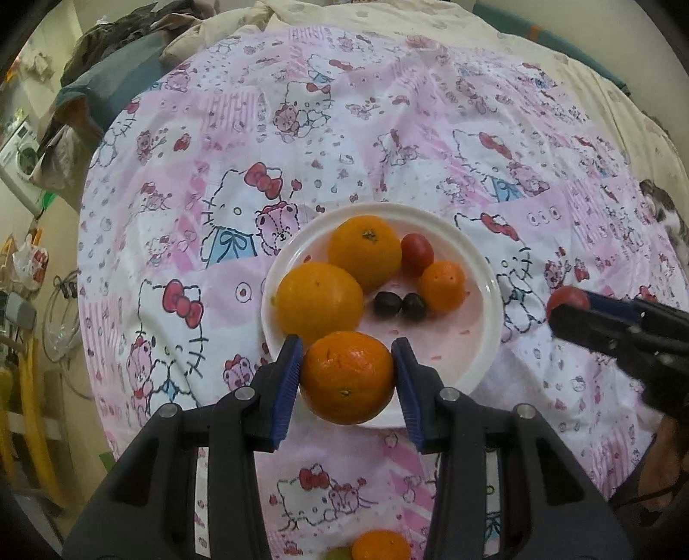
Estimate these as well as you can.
<question>So which is further, the plate at x=482, y=344 or point x=444, y=143?</question>
<answer>Point x=444, y=143</answer>
<question>Checking: how far is point x=155, y=121 from my camera right now? Report lengths in metres.</question>
<answer>0.265 meters</answer>
<question>How far away from the viewer does point x=504, y=185 sit? Report lengths in metres.</question>
<answer>0.278 meters</answer>
